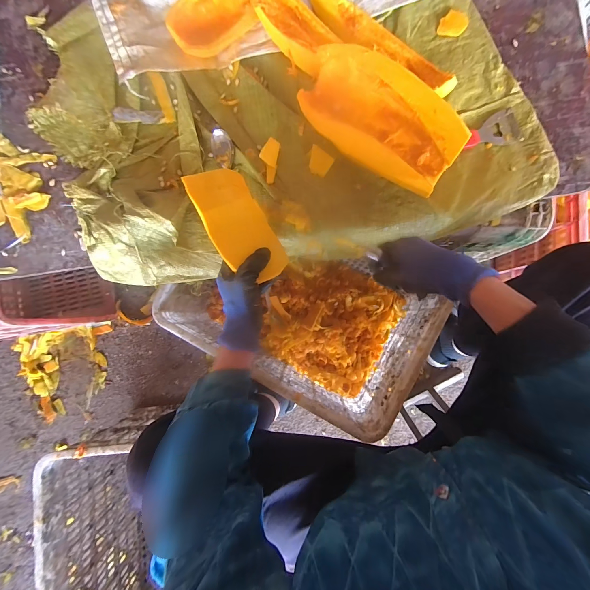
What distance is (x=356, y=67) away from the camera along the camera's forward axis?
0.435 meters

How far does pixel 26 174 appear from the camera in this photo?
53.5cm

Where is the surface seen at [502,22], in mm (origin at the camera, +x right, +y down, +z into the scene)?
(373, -489, 503)

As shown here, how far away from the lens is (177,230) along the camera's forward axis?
1.534ft

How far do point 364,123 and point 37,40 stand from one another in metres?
0.660

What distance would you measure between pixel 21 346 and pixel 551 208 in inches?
54.54

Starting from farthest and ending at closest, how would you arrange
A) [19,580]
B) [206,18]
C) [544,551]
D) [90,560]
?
1. [19,580]
2. [90,560]
3. [206,18]
4. [544,551]

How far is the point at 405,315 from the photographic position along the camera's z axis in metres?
0.739

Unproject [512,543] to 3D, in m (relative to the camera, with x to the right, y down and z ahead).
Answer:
(0.155, 0.177, 0.199)

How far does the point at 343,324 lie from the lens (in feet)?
2.589

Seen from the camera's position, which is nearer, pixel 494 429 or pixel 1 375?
pixel 494 429

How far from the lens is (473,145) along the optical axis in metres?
0.494

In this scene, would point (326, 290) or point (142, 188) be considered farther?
point (326, 290)

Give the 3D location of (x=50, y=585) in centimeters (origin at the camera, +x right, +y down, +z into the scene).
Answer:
(-49.0, 58.3, 56.0)

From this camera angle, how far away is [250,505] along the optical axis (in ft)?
0.979

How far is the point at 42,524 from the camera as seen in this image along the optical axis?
56.0 centimetres

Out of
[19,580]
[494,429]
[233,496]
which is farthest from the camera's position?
[19,580]

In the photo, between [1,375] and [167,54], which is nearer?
[167,54]

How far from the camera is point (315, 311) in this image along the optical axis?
760 mm

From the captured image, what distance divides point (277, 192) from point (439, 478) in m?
0.463

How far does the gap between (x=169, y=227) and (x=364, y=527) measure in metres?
0.469

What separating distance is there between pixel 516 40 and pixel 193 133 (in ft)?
1.968

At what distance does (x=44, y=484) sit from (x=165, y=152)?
70.1cm
